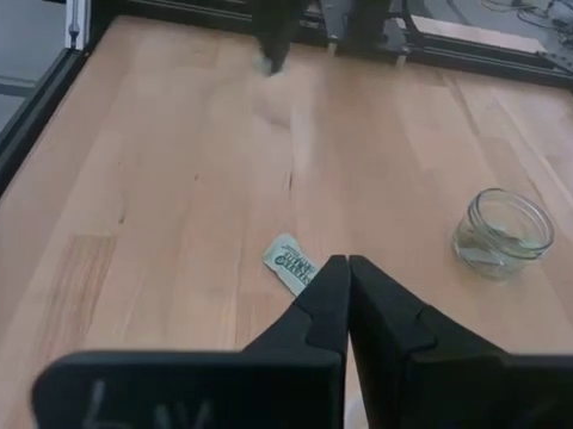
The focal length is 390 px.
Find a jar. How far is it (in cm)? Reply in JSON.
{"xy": [504, 232], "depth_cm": 31.8}
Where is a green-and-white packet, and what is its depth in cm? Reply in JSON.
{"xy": [287, 261], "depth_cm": 30.9}
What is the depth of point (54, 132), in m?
0.356
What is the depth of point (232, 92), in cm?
45.0
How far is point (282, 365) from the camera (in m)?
0.033
